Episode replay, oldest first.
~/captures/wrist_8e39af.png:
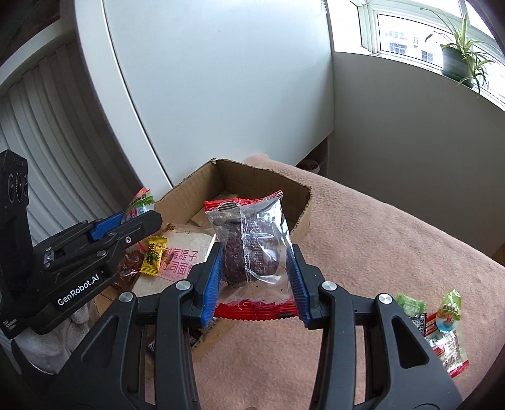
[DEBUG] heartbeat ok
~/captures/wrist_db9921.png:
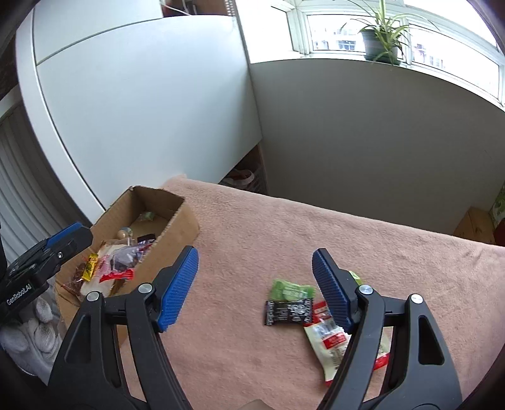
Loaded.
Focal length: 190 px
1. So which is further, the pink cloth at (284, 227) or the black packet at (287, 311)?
the pink cloth
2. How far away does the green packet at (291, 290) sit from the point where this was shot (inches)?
approx. 7.6 inches
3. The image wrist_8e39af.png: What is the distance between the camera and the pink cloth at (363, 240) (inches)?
approx. 8.4 inches
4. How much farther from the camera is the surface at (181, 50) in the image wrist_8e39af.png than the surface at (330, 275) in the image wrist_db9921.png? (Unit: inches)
4.7 inches
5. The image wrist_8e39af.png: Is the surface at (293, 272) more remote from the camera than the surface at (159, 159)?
no
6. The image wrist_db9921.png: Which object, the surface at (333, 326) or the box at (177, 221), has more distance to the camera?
the box at (177, 221)
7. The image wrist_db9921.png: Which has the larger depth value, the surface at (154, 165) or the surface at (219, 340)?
the surface at (154, 165)
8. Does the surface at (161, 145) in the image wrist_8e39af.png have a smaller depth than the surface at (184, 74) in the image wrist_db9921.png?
yes
